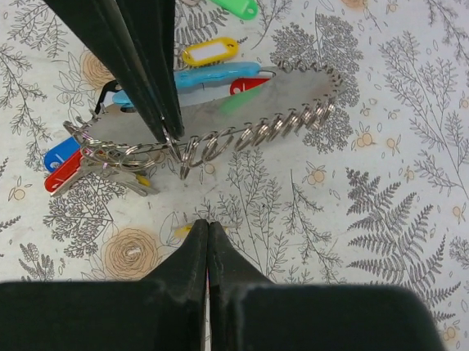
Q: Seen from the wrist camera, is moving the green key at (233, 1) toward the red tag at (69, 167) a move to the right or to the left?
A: left
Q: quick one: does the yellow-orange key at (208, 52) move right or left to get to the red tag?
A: left
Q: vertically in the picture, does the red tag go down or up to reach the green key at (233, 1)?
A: up
